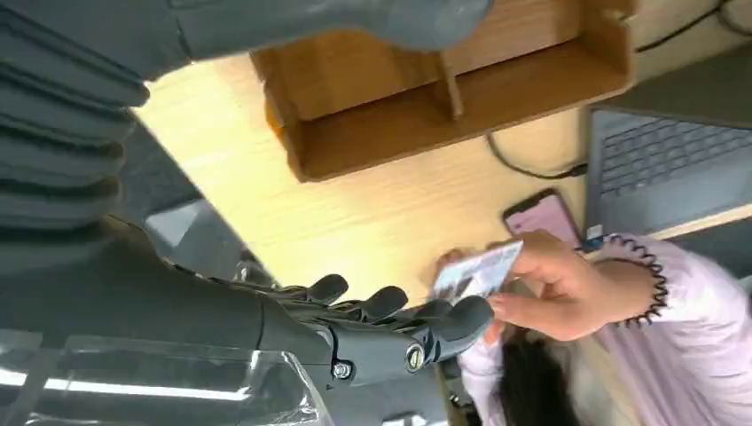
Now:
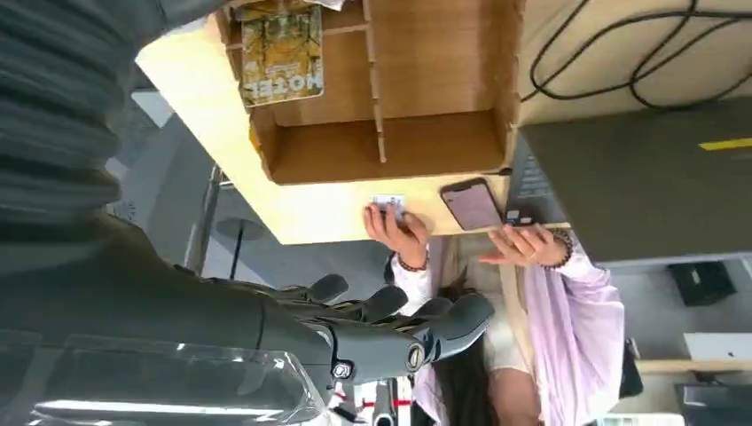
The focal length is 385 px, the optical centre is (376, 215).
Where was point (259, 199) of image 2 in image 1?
[287, 269]
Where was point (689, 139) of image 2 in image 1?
out of view
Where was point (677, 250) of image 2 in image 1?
out of view
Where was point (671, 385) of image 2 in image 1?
out of view
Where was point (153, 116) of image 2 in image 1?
[171, 235]
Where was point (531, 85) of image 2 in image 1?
hidden
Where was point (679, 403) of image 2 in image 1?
out of view
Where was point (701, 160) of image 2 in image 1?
out of view
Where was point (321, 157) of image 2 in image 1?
[367, 137]
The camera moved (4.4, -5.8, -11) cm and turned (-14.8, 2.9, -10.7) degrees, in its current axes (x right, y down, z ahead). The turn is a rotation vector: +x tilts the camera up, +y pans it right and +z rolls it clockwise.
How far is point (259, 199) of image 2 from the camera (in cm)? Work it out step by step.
Same point in image 1: (287, 269)
Lens distortion: small
With the camera's turn undone = (287, 269) rotated by (14.8, -2.9, 10.7) degrees = (267, 150)
Disparity in y = 150 - 199 = -49 px
Pixels from centre = 150 - 215 = -65 px
Depth = (focal length * move down - pixels from centre * move ahead) / disparity = (385 * (-5.8) - (-65) * (-11)) / (-49) = (-2233 - 715) / (-49) = -2948 / (-49) = 60.2 cm
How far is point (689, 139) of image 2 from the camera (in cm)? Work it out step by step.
Same point in image 1: out of view, so can't triangulate
Depth by eye ≈ 36.6 cm
